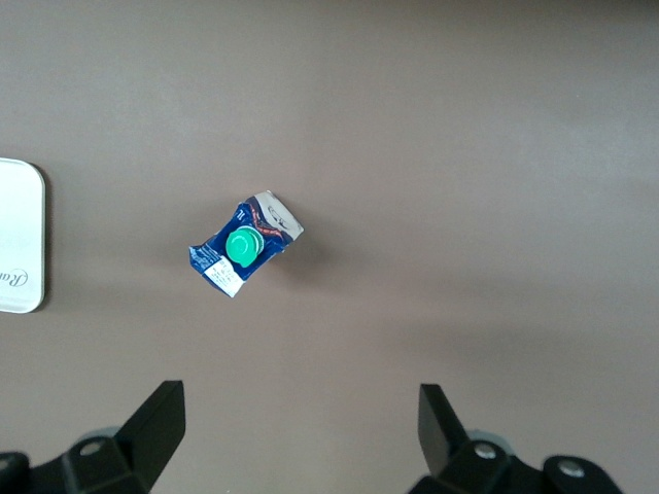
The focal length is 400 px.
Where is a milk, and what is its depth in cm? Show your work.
Pixel: (246, 256)
Opposite edges: (226, 223), (263, 262)
Span in the image = sqrt((263 - 226)^2 + (262 - 223)^2) = 54 px
Physical span: about 5.1 cm
Depth = focal length * physical span / span in the image = 400 * 5.1 / 54 = 37.8 cm
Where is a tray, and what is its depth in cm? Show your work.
Pixel: (21, 237)
Opposite edges: (23, 162), (23, 313)
Span in the image = 313 - 162 = 151 px
Physical span: about 21.8 cm
Depth = focal length * physical span / span in the image = 400 * 21.8 / 151 = 57.7 cm
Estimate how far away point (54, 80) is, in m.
0.529
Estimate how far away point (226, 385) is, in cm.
60.1
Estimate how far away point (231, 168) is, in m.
0.546
